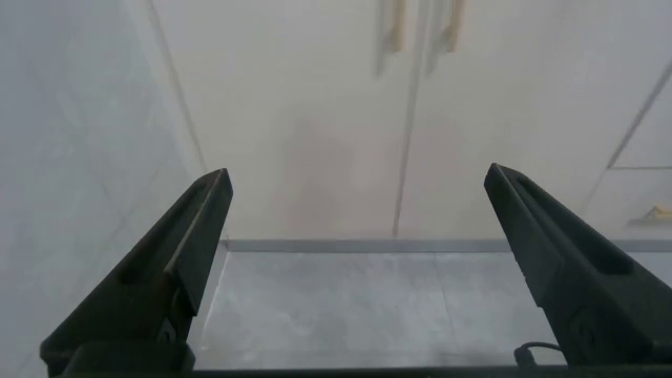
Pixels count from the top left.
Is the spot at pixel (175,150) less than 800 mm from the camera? Yes.
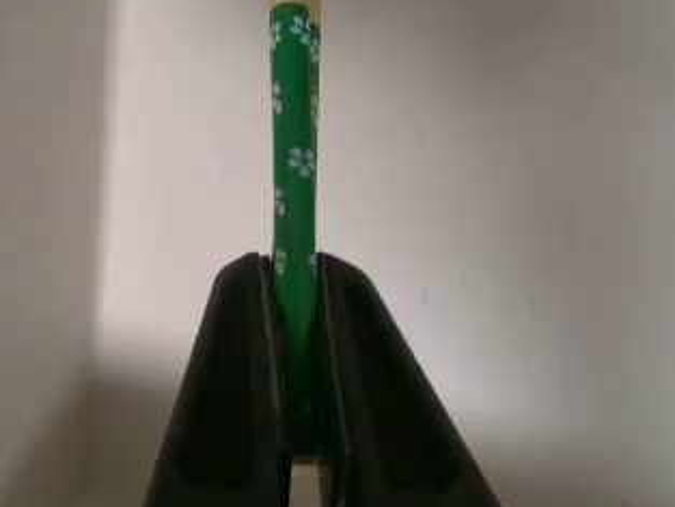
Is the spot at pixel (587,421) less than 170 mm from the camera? No.
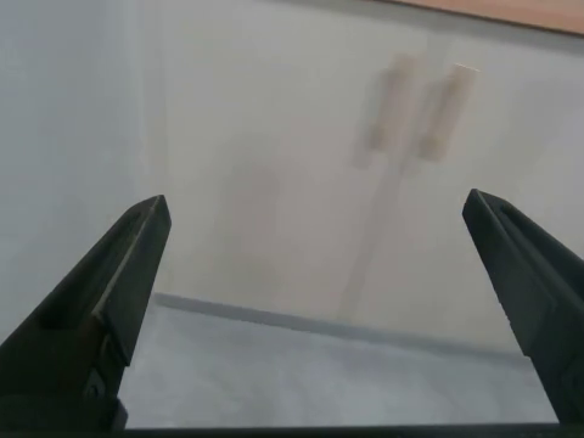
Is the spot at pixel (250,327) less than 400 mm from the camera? No.
